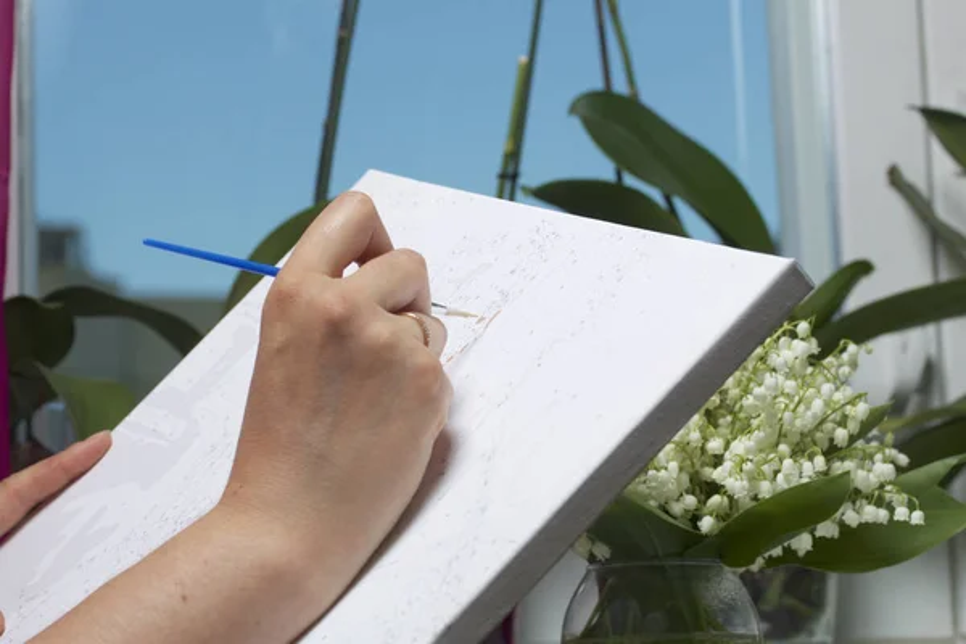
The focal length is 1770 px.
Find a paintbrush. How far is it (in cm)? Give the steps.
Position in the image: (258, 268)
Opposite edges: (145, 242), (477, 316)
Apparent span = sqrt((477 - 145)^2 + (316 - 242)^2) = 340 px
Actual span ≈ 12.8 cm
Distance = focal length * actual span / apparent span = 1770 * 12.8 / 340 = 66.6 cm
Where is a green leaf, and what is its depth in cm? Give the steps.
Position in the image: (672, 165)
Opposite edges: (580, 95), (773, 243)
Apparent span = sqrt((773 - 580)^2 + (243 - 95)^2) = 243 px
Actual span ≈ 14.5 cm
Distance = focal length * actual span / apparent span = 1770 * 14.5 / 243 = 105.6 cm
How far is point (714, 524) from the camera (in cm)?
75.4
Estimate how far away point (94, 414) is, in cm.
95.9
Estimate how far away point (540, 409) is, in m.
0.614
